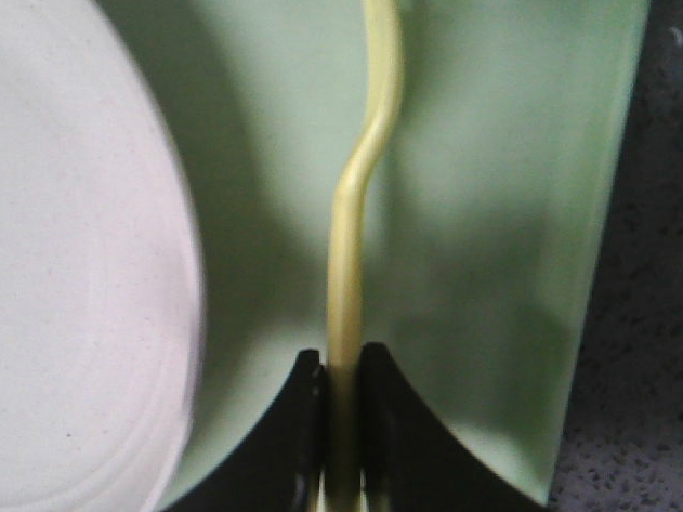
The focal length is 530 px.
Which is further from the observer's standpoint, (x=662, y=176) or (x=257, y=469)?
(x=662, y=176)

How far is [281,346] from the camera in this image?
5.44 inches

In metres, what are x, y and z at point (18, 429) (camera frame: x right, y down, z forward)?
(-0.094, 0.050, 0.158)

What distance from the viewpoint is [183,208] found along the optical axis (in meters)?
0.107

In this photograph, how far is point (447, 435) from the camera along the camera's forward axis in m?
0.080

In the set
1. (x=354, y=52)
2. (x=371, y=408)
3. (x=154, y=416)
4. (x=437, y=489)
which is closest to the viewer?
(x=437, y=489)

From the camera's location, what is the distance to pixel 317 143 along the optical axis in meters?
0.125

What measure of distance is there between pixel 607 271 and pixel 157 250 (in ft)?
0.353

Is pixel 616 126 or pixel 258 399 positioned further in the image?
pixel 258 399

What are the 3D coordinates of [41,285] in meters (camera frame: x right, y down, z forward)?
(-0.082, 0.008, 0.146)

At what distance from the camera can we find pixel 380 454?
0.279 feet

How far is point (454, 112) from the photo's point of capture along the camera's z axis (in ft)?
0.384

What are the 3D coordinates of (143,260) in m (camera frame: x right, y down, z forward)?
(-0.051, 0.001, 0.138)

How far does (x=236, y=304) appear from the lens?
0.138 meters

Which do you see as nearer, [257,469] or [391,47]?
[257,469]

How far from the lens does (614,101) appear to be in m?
0.104

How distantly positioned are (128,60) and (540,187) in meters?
0.090

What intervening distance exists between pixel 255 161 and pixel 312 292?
0.115 feet

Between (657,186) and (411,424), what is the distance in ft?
0.252

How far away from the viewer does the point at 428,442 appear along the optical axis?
0.077 m

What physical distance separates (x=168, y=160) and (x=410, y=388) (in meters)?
0.064

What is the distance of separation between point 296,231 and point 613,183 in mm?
72

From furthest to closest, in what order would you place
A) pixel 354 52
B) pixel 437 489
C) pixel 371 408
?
pixel 354 52
pixel 371 408
pixel 437 489
